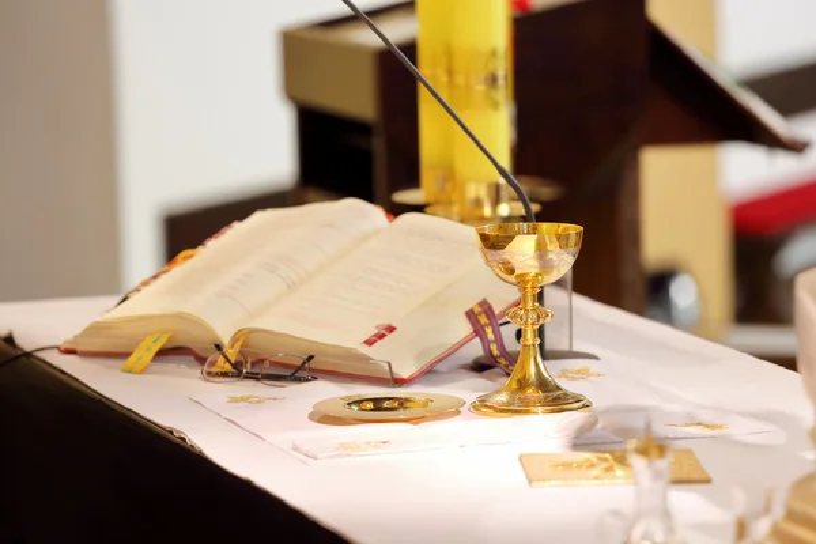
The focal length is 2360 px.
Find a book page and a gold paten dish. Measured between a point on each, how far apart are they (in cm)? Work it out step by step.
Book page: at (257, 264), depth ~ 273.4 cm
Gold paten dish: at (388, 405), depth ~ 233.2 cm
Difference in the image plane ~ 21.0 cm
Depth difference = 273.4 - 233.2 = 40.2 cm
Straight-line distance = sqrt(difference in the image plane**2 + depth difference**2) = sqrt(21.0**2 + 40.2**2) = 45.4 cm
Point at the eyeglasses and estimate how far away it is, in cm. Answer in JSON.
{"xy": [256, 370], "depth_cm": 256.3}
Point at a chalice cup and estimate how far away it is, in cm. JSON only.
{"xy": [529, 275], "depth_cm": 230.4}
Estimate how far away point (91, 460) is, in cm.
253.5
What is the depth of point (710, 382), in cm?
245.0
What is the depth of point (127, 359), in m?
2.683
